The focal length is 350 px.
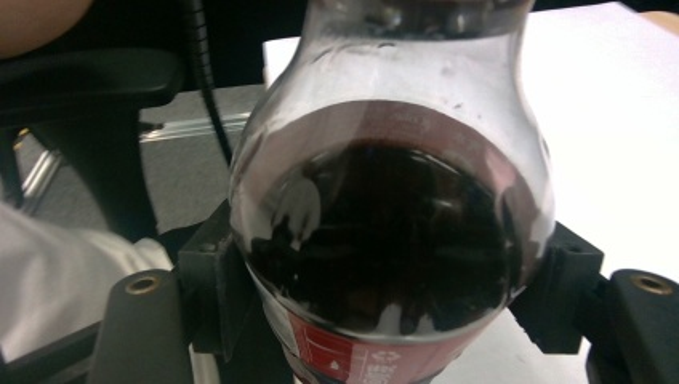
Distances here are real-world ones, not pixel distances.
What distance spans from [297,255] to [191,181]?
121.7cm

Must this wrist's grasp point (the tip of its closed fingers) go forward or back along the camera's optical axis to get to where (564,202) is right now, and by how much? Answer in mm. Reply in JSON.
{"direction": "forward", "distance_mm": 148}

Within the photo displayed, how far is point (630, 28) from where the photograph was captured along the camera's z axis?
432mm

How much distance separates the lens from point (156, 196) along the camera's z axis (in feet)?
3.733

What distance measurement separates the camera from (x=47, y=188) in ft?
3.888

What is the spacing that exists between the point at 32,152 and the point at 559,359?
5.495 ft

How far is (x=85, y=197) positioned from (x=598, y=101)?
1.369 m

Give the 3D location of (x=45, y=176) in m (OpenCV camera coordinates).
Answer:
(-1.019, -0.051, 1.200)

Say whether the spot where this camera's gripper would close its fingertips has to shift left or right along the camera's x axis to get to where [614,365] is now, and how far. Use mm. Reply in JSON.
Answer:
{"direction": "right", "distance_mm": 40}

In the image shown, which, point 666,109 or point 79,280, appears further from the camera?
point 666,109

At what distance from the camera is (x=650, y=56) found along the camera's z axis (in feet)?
1.268

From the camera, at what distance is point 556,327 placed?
7.5cm

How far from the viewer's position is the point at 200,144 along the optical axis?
129.2cm

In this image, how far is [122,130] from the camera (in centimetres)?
36.5

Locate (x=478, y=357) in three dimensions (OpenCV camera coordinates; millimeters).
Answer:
(77, 92, 192)

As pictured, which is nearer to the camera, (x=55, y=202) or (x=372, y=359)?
(x=372, y=359)

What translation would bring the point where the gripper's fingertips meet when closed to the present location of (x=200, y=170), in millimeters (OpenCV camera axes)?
(-487, -80, 1093)

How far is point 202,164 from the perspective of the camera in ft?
4.019

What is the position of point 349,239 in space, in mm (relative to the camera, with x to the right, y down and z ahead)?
(2, 8, 59)

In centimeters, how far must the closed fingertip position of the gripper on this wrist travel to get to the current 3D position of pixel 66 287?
21.1

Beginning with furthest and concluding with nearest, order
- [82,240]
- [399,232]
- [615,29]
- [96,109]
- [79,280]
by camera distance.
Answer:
1. [615,29]
2. [96,109]
3. [82,240]
4. [79,280]
5. [399,232]

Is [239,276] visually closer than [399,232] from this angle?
No

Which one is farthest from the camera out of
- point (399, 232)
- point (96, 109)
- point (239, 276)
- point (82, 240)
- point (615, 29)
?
point (615, 29)

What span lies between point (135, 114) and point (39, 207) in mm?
1097

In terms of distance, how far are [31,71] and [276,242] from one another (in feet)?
1.343

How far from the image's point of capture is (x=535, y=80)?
0.367 m

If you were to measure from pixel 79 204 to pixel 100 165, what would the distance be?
3.129 ft
